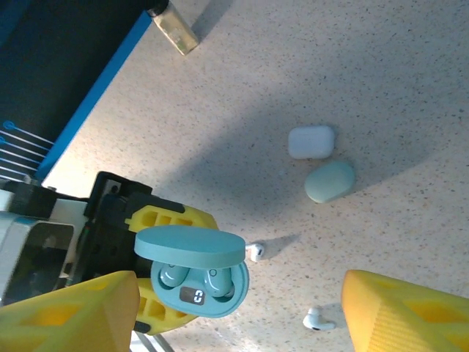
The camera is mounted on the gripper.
To bring the shut white case at (311, 141) to the middle of the view, should the image content be dragged right or left?
Left

Which half, bottom or top, does the shut white case at (311, 141) occupy after the frame is given a three-quarter turn clockwise?
Top

